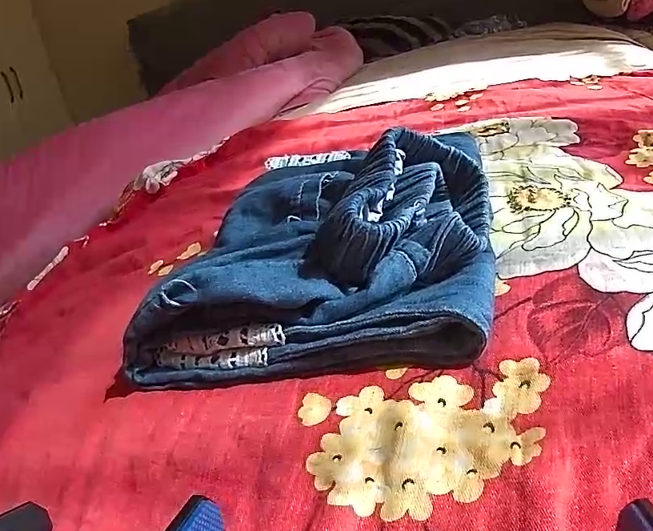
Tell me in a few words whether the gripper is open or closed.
It looks open.
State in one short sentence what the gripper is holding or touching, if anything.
The gripper does not appear to be holding anything.
Tell me the distance from the viewpoint to the spot at pixel (522, 40). Report lengths in centimeters.
121.9 cm
The spot at pixel (78, 255) and the spot at pixel (162, 291): which is further from the camera?
the spot at pixel (78, 255)
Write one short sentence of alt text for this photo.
Folded blue denim clothing lies on a red floral bedspread in sunlight.
Estimate how far from the lens the red flowered blanket at (585, 481) is. Report lengths in centimeters.
12.1 cm
